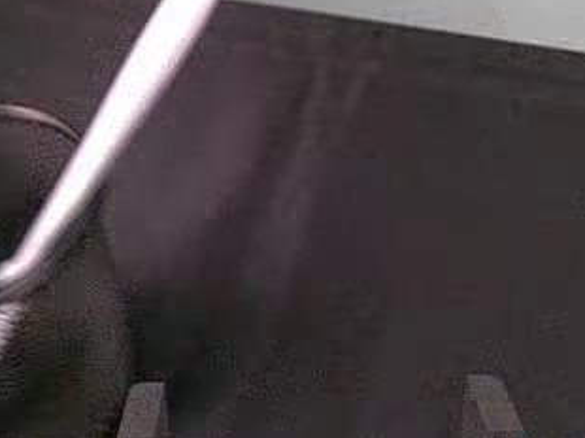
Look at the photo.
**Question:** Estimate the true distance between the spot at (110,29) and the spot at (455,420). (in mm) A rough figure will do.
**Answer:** 301

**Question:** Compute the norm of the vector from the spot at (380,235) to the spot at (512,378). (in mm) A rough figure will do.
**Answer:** 84

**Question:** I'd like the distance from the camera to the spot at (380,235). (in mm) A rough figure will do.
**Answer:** 349

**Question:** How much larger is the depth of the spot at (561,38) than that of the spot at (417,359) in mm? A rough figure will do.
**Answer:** 447

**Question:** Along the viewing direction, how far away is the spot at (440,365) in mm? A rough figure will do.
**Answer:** 311

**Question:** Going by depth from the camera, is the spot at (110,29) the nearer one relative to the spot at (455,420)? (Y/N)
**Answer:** N

